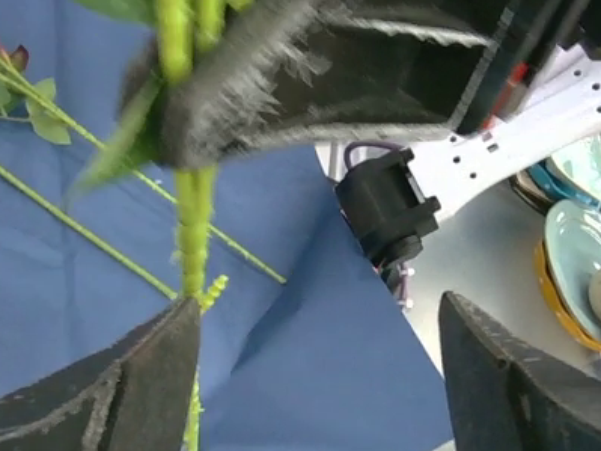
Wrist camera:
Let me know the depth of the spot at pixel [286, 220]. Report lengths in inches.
That's 22.9 in.
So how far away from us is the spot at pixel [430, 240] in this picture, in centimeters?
The depth is 70.9 cm.
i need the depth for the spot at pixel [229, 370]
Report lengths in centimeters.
Roughly 48.4 cm from the viewpoint.
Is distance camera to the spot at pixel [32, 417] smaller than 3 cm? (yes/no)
No
